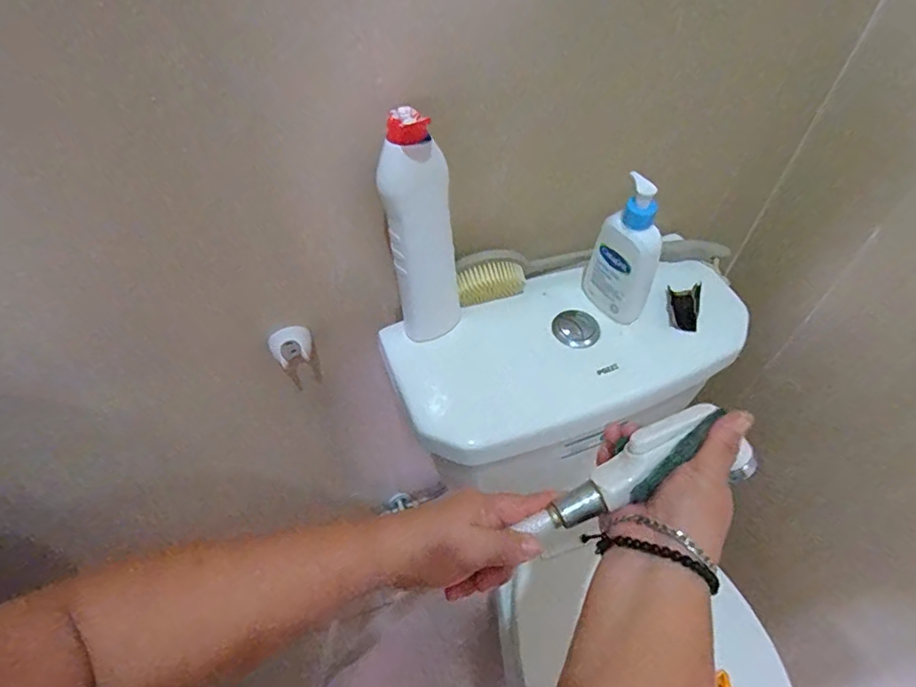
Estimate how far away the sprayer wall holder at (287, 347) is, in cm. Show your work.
Opposite edges: (269, 350), (311, 335)
True size ≈ 5.3 cm
Size in pixels = sqrt((311 - 269)^2 + (350 - 335)^2) = 45 px
Focal length ≈ 540 px
Depth = focal length * true size / size in pixels = 540 * 5.3 / 45 = 63.6 cm
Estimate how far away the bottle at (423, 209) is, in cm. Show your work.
Opposite edges: (398, 107), (443, 336)
True size ≈ 23.8 cm
Size in pixels = sqrt((443 - 398)^2 + (336 - 107)^2) = 233 px
Depth = focal length * true size / size in pixels = 540 * 23.8 / 233 = 55.2 cm
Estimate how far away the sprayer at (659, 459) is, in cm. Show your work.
Opposite edges: (537, 514), (753, 451)
True size ≈ 14.8 cm
Size in pixels = sqrt((753 - 537)^2 + (514 - 451)^2) = 225 px
Depth = focal length * true size / size in pixels = 540 * 14.8 / 225 = 35.5 cm
